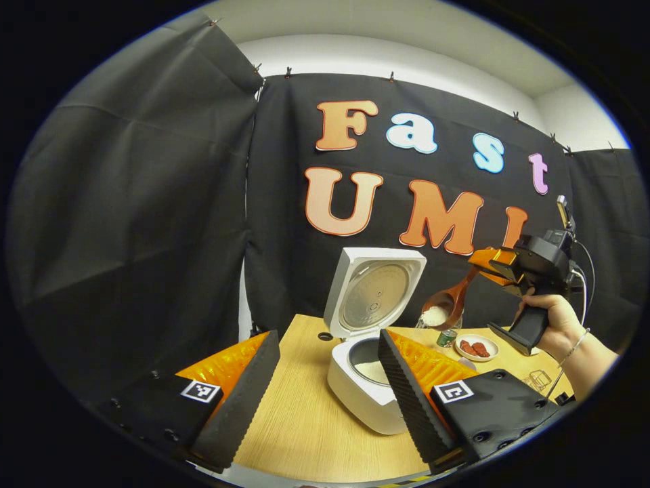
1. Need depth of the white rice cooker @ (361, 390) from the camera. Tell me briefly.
Looks like 31 centimeters.
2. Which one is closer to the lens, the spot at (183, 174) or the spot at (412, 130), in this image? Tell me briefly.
The spot at (183, 174) is nearer the lens.
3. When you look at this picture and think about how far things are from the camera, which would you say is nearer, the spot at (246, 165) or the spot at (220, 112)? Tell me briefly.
The spot at (220, 112) is nearer the lens.
